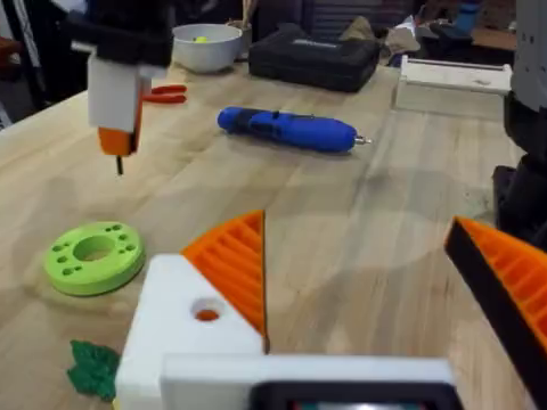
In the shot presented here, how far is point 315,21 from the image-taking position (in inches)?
69.75

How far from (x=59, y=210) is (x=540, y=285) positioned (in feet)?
1.518

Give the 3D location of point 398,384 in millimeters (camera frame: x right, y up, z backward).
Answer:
(30, -43, -101)

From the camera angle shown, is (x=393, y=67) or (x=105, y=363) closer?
(x=105, y=363)

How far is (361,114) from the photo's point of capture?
2.346 ft

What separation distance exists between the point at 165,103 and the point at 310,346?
0.541 meters

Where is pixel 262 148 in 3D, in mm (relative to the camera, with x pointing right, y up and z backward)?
(-16, 82, -605)

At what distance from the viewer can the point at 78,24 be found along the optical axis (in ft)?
0.825

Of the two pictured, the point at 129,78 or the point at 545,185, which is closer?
the point at 129,78

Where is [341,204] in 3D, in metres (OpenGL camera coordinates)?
(0.080, 0.001, -0.497)

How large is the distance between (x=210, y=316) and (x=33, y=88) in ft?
9.282

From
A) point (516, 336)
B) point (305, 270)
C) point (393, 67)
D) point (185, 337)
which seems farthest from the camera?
point (393, 67)

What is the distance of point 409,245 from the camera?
0.442 m

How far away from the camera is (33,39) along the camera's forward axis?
7.663 feet

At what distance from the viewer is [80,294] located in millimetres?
361

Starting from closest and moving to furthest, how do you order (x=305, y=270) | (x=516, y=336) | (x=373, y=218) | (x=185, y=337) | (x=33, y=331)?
(x=185, y=337) < (x=516, y=336) < (x=33, y=331) < (x=305, y=270) < (x=373, y=218)

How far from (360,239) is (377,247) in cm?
2.0

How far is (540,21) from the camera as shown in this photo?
34.0 centimetres

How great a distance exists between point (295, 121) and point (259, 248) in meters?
0.443

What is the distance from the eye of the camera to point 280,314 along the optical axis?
14.16 inches

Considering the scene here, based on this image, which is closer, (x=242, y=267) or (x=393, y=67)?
(x=242, y=267)

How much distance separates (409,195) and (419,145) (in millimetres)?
142

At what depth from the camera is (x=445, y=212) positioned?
49.2 cm
